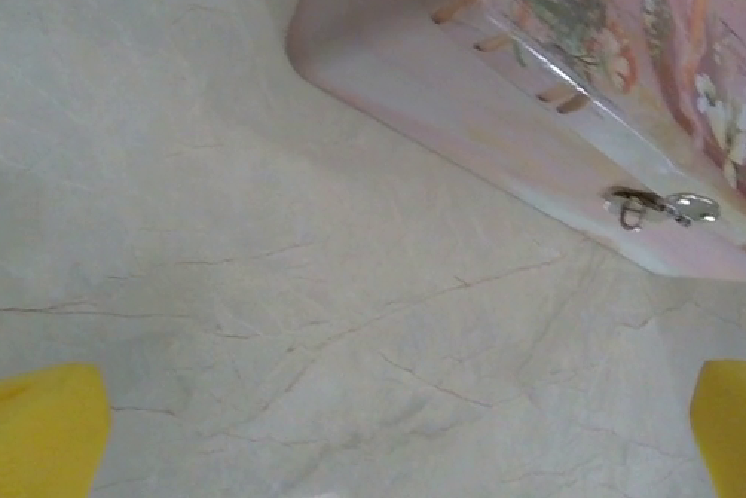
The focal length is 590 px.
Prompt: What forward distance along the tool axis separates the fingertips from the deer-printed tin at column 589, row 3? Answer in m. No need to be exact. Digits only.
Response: 0.08

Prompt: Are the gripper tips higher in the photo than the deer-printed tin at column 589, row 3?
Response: no

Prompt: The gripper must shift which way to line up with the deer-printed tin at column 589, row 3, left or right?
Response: right

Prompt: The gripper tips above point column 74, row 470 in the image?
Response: yes

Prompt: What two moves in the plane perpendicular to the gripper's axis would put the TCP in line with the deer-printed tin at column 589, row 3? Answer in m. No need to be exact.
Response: right by 0.05, then up by 0.05

